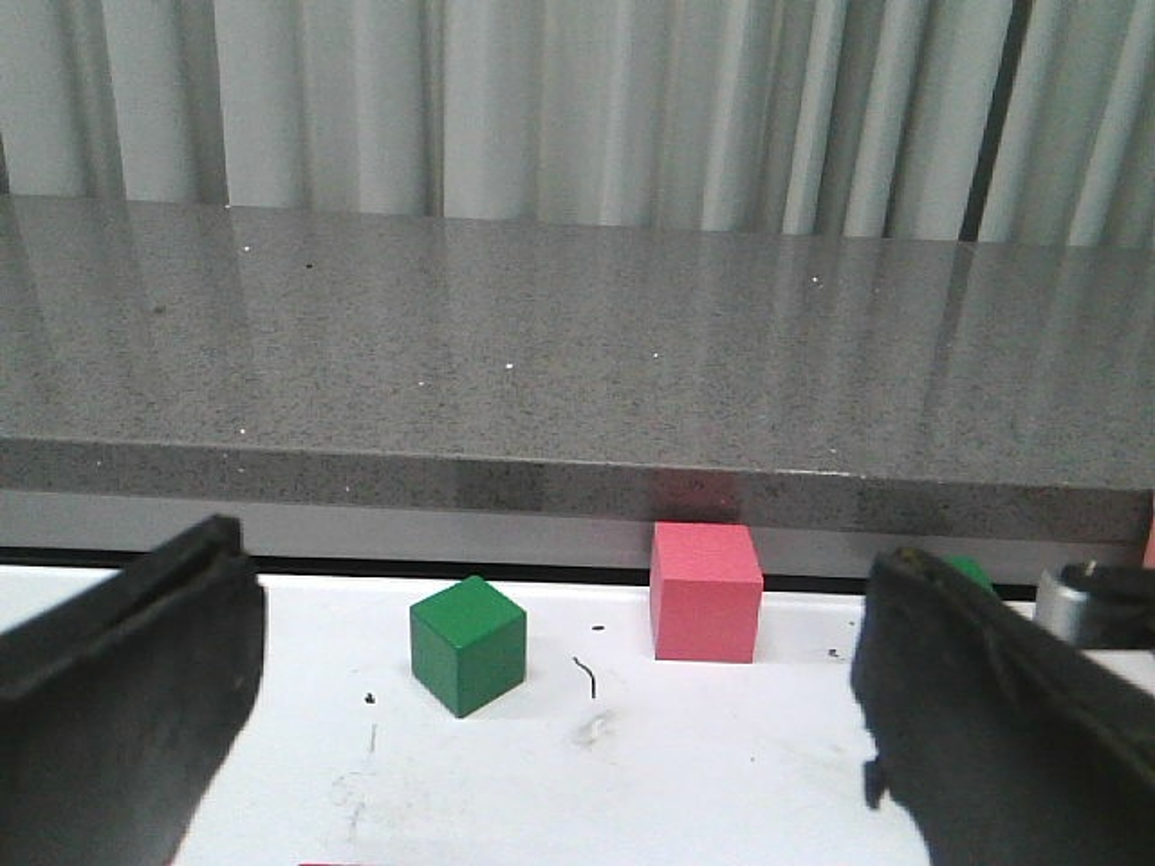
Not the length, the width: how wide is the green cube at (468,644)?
8 cm
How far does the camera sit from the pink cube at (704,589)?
51 cm
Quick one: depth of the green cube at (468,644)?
47 cm
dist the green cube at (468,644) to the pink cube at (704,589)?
14 cm
